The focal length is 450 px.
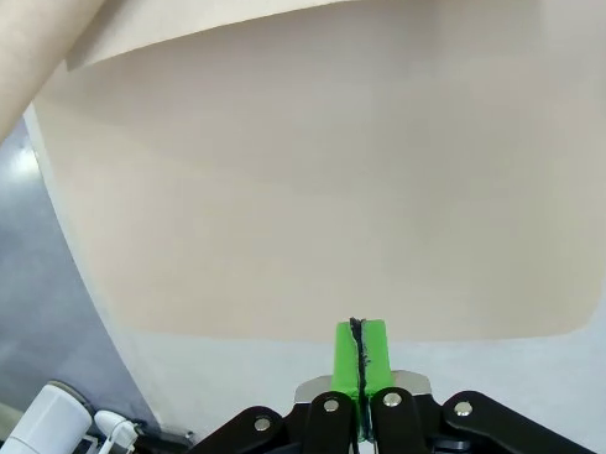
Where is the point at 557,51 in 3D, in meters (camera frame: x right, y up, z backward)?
(0.201, 0.140, -0.296)

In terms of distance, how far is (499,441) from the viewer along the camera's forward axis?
8.5 cm

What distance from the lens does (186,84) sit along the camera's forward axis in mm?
385

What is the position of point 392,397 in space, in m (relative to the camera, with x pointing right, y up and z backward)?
(0.022, -0.043, -0.105)

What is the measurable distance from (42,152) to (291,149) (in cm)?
159.6

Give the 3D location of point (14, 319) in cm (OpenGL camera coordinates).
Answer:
(-172.2, -54.8, -223.6)

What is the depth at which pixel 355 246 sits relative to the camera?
16.91 inches

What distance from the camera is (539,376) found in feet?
4.364

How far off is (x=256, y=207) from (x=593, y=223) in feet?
1.065

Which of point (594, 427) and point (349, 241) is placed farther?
point (594, 427)

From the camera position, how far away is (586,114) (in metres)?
0.313

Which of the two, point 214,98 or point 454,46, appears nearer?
point 454,46

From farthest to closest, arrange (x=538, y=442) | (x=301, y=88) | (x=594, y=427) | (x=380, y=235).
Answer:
1. (x=594, y=427)
2. (x=380, y=235)
3. (x=301, y=88)
4. (x=538, y=442)

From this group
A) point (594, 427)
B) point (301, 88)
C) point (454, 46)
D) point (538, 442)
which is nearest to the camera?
point (538, 442)

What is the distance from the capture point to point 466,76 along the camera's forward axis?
0.327 meters

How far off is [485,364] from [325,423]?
57.18 inches

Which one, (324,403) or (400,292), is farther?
(400,292)

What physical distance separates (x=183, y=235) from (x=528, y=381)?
1370 millimetres

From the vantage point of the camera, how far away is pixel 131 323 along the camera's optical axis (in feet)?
1.870

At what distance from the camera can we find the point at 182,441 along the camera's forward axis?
2.336m

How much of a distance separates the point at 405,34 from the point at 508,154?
13.4 cm

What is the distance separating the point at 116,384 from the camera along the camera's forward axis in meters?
2.222

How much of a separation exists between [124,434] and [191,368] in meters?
0.938
